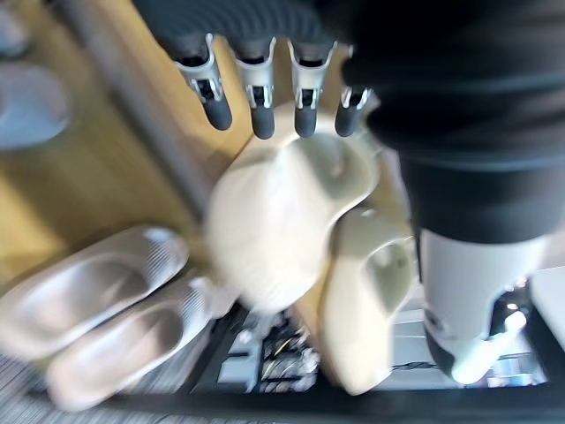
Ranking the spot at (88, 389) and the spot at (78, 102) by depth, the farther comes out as the spot at (78, 102).
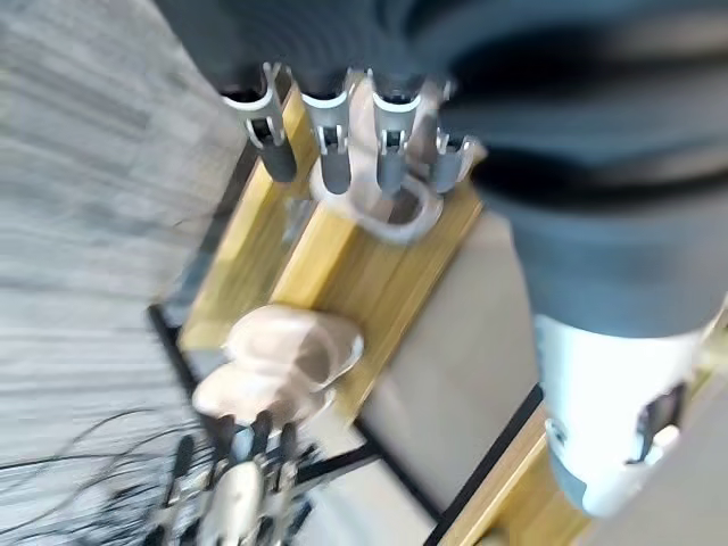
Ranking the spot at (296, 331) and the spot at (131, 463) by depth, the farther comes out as the spot at (131, 463).
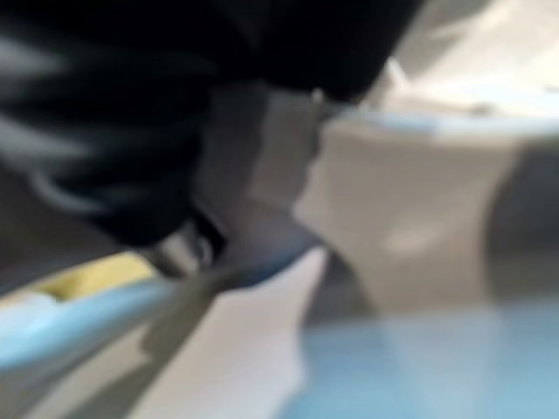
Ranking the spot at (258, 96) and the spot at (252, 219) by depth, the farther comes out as the spot at (252, 219).
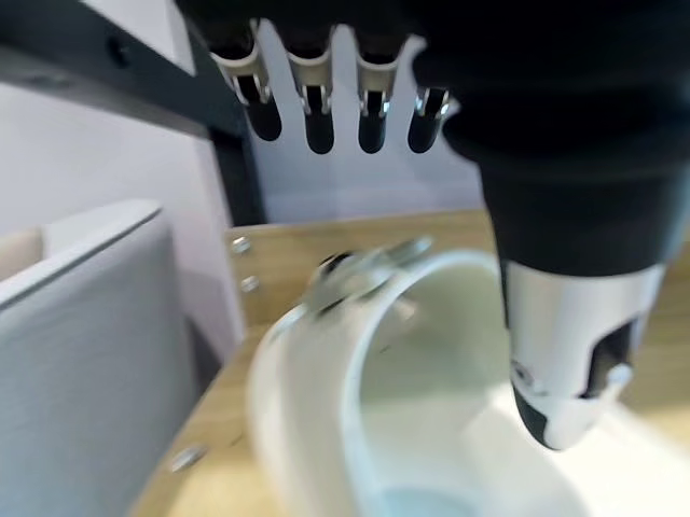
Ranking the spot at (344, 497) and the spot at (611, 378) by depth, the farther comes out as the spot at (344, 497).
